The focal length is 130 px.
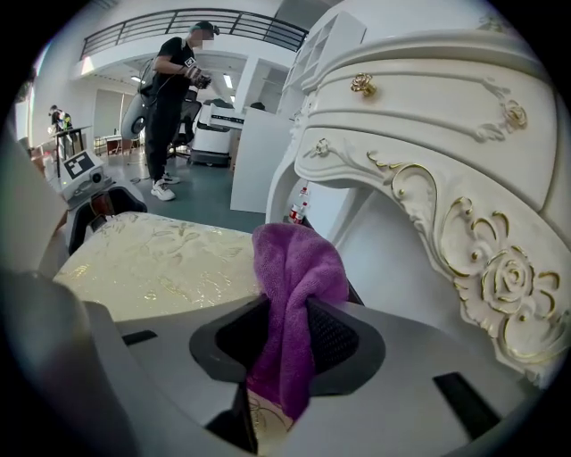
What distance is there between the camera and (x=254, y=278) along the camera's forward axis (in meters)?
0.14

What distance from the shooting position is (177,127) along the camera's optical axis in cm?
133.3

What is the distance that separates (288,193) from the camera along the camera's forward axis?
1.408 ft

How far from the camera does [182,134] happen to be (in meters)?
1.46

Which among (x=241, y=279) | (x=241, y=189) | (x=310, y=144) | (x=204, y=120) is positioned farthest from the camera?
(x=204, y=120)

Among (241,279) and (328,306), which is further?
(241,279)

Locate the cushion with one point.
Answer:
(152, 258)

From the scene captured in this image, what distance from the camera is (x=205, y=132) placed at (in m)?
1.60

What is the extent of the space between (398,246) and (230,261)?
0.56 meters

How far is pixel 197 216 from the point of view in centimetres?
89.5

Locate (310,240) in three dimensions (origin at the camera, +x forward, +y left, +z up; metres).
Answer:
(0.124, -0.022, -0.011)

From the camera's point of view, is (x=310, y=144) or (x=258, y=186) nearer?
(x=310, y=144)

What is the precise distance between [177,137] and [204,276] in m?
2.42

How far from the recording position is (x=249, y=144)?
798mm

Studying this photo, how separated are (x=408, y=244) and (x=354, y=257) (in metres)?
0.26

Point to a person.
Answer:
(175, 107)

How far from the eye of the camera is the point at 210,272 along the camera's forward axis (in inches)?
4.85

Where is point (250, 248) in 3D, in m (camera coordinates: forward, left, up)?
(0.171, 0.048, -0.025)

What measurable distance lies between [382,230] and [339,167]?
462mm

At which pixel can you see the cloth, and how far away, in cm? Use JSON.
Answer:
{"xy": [294, 268], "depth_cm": 11.2}
